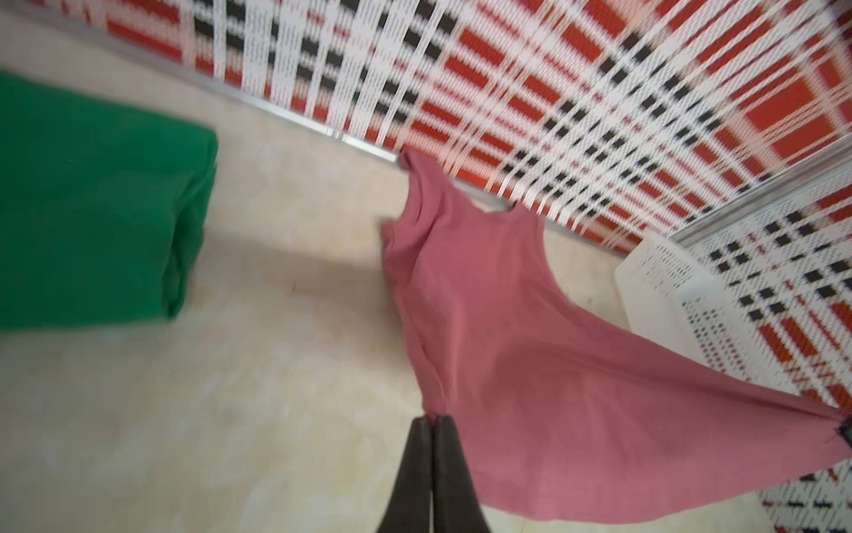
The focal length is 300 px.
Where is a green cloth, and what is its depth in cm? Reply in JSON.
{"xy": [108, 171], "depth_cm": 21.1}
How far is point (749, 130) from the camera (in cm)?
51.8
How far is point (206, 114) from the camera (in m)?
0.33
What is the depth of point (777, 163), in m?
0.58
